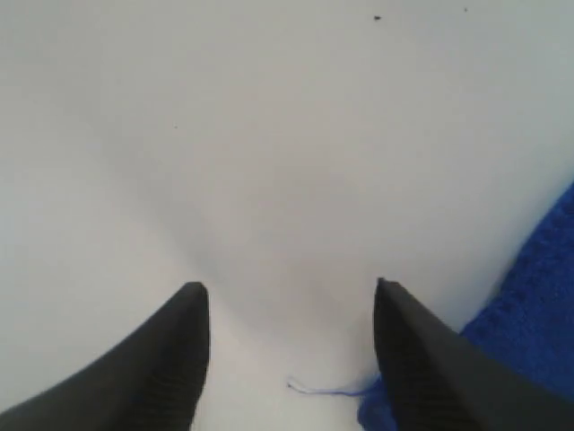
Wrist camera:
Query: Which of the point at (336, 124) and the point at (412, 412) is at the greater distance from the camera?
Result: the point at (336, 124)
Query: Compute the depth of the point at (78, 90) in camera coordinates. [inches]
Result: 6.8 inches
Query: the depth at the point at (450, 303) (inches)?
Result: 6.0 inches
Query: camera to the point at (376, 147) distance pls
[inches]
Result: 6.1 inches
Query: For this image, is the point at (281, 69) less than 4.8 inches away from the camera? Answer yes or no.
Result: no
Query: What's the camera depth reading for the point at (119, 226) (inches)?
Result: 6.7 inches
Query: Q: distance between the point at (450, 303) and the point at (376, 147) (inches)?
Result: 2.4 inches
